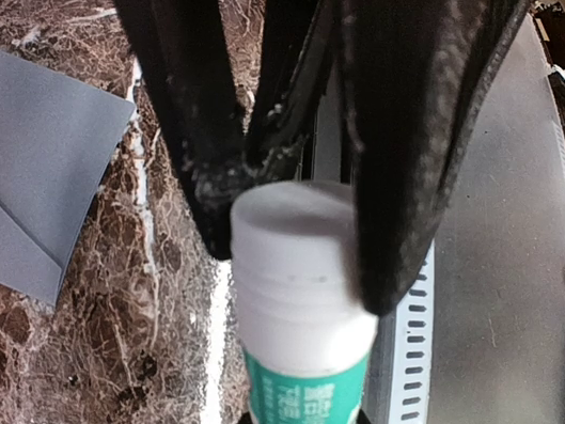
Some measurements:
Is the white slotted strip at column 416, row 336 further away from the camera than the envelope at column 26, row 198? Yep.
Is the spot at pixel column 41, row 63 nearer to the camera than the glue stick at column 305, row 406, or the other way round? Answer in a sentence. Weighing the glue stick at column 305, row 406 against the spot at pixel column 41, row 63 for camera distance, the nearer is the glue stick at column 305, row 406.
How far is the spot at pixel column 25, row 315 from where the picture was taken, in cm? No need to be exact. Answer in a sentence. From the lens, the spot at pixel column 25, row 315 is about 13 cm away.
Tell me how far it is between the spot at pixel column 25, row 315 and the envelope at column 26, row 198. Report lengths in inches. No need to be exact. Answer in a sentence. The spot at pixel column 25, row 315 and the envelope at column 26, row 198 sit about 2 in from each other.
